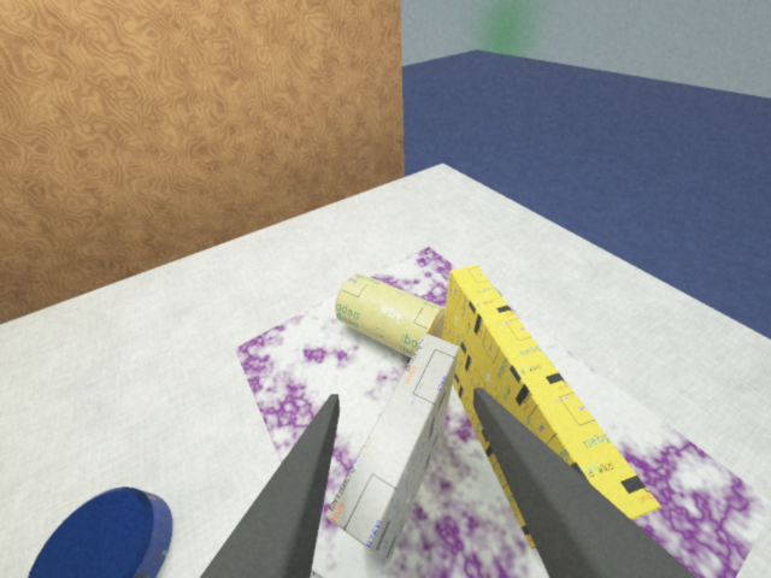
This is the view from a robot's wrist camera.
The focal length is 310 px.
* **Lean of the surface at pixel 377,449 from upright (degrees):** 90
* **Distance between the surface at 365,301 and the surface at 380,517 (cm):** 22.6
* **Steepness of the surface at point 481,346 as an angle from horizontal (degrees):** 90
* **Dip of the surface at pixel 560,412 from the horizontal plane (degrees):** 0
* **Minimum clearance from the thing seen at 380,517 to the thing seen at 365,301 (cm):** 5.1
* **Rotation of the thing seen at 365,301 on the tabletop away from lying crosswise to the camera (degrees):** 33
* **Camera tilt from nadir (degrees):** 44
